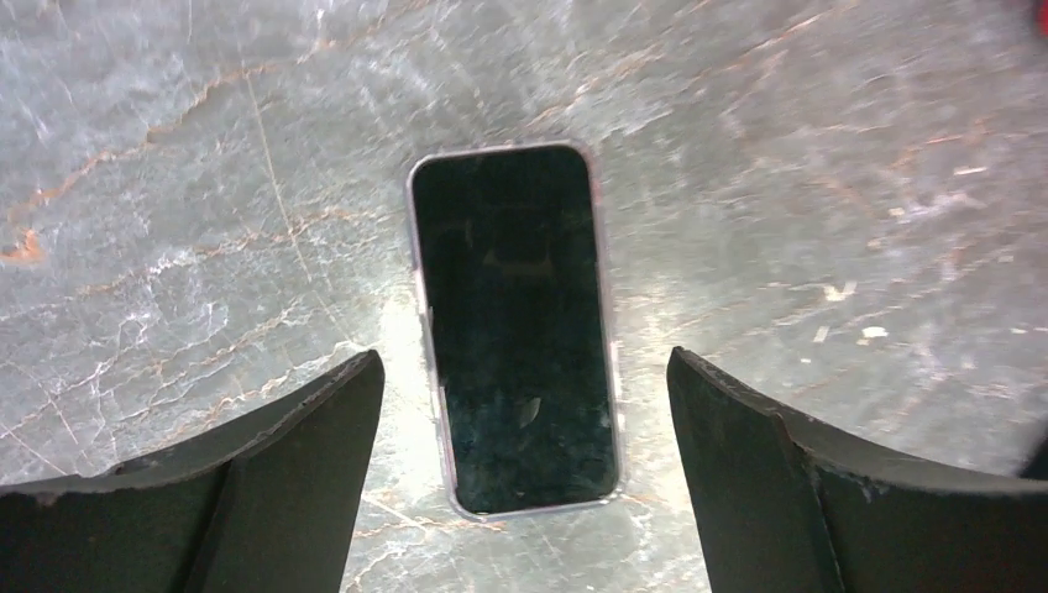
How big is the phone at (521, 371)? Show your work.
Physical span ≈ 15.4 cm
Opposite edges: (493, 147), (539, 515)
Apparent span = √((539 − 493)² + (515 − 147)²) = 371 px
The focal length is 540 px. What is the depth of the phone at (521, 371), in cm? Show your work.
Depth = focal length × physical span ÷ apparent span = 540 × 15.4 ÷ 371 = 22.4 cm
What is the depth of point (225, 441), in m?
0.085
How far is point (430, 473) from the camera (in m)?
0.231
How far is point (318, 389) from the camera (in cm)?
11.1
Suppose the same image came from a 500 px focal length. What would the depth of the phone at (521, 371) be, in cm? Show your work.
Depth = focal length × physical span ÷ apparent span = 500 × 15.4 ÷ 371 = 20.8 cm
